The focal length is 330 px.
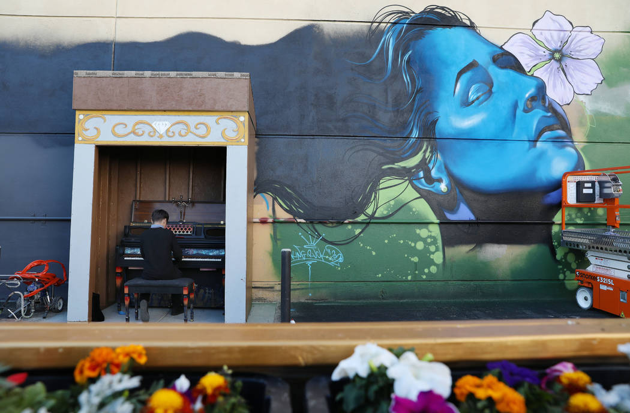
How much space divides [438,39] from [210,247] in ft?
14.6

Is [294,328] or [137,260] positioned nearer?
[294,328]

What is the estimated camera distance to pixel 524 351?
3.13 feet

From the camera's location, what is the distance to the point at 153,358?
34.9 inches

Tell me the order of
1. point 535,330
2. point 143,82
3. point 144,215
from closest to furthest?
point 535,330 → point 143,82 → point 144,215

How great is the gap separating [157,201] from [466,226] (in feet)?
14.5

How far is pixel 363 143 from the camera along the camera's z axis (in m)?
4.82

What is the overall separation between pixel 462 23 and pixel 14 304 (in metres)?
7.36

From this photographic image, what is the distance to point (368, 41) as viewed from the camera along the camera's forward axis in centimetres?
488

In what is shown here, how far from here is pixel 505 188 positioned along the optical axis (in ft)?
16.0

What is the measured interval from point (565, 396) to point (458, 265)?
430 cm

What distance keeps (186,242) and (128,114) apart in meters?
1.61

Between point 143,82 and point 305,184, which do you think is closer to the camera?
point 143,82

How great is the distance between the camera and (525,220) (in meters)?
4.91

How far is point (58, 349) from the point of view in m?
0.88

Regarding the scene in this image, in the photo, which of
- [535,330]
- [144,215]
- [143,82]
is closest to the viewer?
[535,330]

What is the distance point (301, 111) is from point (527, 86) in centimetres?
346

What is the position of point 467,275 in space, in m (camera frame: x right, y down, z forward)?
(2.25, 1.01, 4.83)

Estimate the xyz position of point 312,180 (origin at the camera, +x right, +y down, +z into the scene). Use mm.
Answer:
(-39, -378, 4746)

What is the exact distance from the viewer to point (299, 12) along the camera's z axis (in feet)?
15.8

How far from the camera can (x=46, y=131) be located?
15.0ft

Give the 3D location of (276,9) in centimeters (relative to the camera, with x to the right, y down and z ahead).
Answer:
(-57, -289, 480)

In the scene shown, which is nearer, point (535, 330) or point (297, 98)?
point (535, 330)
